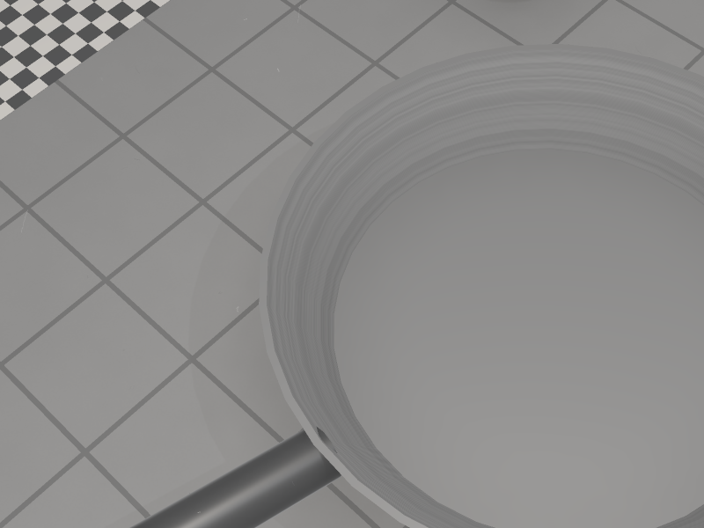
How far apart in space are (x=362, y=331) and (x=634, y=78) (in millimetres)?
165

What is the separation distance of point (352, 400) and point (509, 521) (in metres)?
0.08

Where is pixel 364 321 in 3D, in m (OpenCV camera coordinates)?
(0.005, 0.024, 0.474)

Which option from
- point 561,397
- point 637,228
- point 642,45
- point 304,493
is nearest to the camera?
point 304,493

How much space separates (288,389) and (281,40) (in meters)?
0.22

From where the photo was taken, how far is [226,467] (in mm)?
445

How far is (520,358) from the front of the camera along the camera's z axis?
0.46m

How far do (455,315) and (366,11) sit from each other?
0.19 meters

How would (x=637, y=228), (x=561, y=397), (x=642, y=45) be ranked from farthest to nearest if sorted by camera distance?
(x=642, y=45), (x=637, y=228), (x=561, y=397)

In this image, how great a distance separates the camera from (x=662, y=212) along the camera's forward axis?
498mm

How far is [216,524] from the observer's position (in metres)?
0.38

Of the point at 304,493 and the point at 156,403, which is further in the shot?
the point at 156,403

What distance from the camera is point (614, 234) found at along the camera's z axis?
0.49 m

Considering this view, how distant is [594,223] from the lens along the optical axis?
496mm

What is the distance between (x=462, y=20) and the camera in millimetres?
571

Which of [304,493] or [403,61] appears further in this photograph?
[403,61]

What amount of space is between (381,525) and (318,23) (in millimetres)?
267

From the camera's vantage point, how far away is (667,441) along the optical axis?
17.31 inches

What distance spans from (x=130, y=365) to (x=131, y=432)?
0.03 meters

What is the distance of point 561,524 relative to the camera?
423 millimetres

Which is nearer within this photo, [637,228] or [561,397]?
[561,397]

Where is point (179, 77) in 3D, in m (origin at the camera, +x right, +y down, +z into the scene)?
(-0.086, -0.093, 0.558)

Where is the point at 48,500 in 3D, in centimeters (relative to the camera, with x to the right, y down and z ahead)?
(-11.9, 9.3, 44.1)
